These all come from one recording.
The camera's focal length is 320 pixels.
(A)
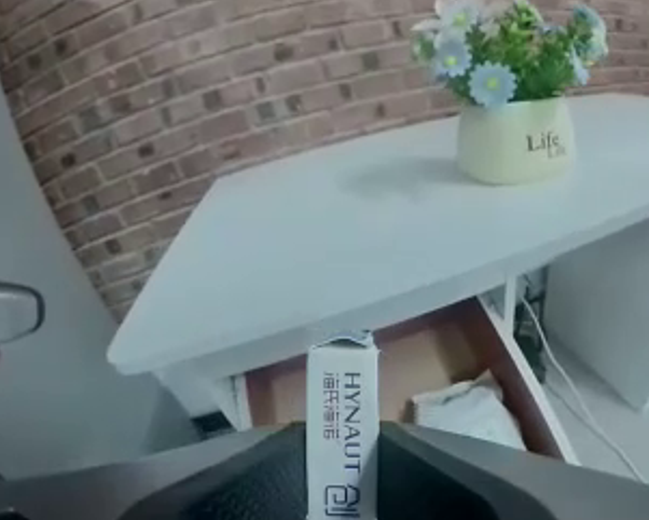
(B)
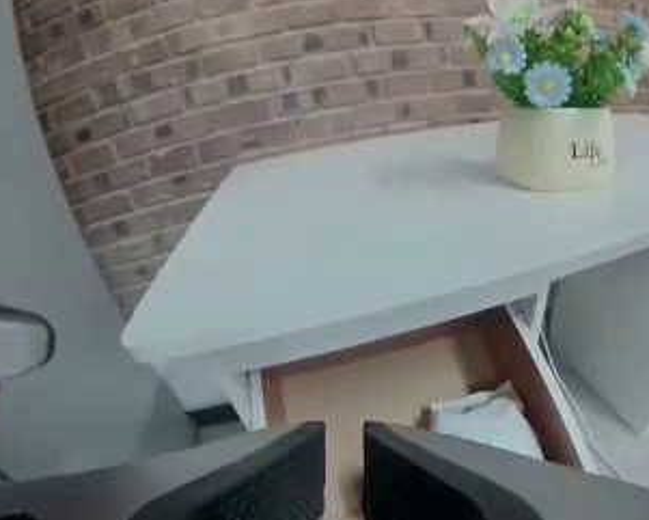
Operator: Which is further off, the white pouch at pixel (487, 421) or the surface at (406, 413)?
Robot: the surface at (406, 413)
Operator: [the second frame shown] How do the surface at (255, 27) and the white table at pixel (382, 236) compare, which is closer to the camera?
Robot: the white table at pixel (382, 236)
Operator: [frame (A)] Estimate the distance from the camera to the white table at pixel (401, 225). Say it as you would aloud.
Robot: twenty-eight centimetres
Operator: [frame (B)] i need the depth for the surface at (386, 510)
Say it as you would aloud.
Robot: nine centimetres
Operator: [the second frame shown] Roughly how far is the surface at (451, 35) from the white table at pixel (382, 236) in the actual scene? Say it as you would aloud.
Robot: sixty-seven centimetres
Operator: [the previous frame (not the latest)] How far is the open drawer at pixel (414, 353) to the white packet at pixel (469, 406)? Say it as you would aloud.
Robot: eleven centimetres
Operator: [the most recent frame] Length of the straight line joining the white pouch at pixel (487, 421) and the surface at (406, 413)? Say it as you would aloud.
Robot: ten centimetres
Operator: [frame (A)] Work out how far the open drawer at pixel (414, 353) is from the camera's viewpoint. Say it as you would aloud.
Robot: forty-two centimetres
